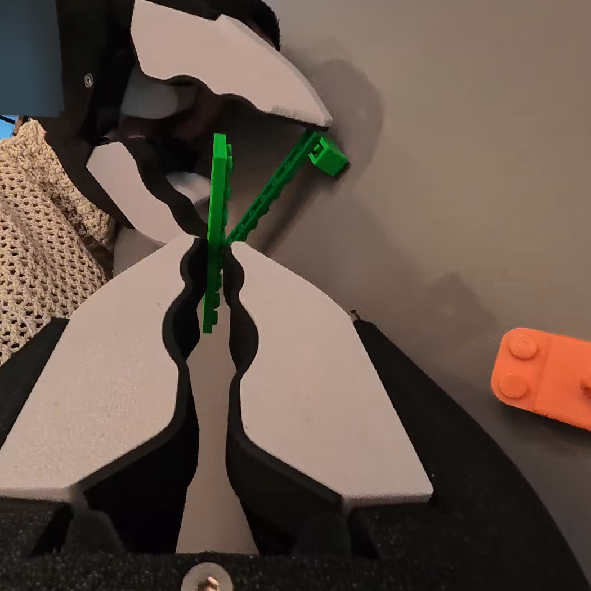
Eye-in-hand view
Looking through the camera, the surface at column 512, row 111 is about 12.8 centimetres away.
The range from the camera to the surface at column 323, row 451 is 7.2 centimetres.
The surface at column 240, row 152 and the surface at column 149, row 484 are 20.3 centimetres apart.
